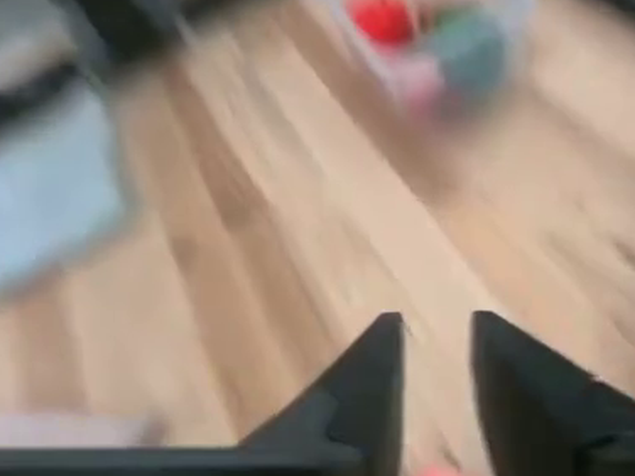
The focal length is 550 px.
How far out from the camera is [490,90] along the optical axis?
386 millimetres

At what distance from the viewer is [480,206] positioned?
0.358 meters

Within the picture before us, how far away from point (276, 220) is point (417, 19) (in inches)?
8.11

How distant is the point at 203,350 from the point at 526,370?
31.7 centimetres

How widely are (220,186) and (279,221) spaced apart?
73 millimetres

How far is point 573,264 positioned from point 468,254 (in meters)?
0.064

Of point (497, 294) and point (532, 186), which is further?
point (532, 186)

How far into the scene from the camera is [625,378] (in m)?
0.266

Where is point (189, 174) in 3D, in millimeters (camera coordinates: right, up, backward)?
(-105, 53, -477)

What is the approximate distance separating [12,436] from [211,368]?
5.18 inches

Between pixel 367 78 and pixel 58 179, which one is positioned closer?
pixel 367 78

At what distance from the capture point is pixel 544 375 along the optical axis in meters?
0.073

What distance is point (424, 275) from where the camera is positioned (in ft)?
1.125

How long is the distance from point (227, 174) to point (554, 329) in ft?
0.935

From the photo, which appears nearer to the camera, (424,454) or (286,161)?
(424,454)

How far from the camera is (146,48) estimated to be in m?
0.604

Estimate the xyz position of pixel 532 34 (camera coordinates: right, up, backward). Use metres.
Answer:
(0.180, 0.170, -0.437)

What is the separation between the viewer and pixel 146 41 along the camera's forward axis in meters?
0.605

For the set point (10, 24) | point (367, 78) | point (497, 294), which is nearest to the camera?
point (497, 294)

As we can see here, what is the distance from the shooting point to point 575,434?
2.25 inches

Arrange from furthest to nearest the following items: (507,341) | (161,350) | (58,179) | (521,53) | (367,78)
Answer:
(58,179), (367,78), (521,53), (161,350), (507,341)

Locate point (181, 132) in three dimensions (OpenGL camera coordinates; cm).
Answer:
(-12.1, 9.6, -51.5)

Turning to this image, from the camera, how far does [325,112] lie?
0.466 meters
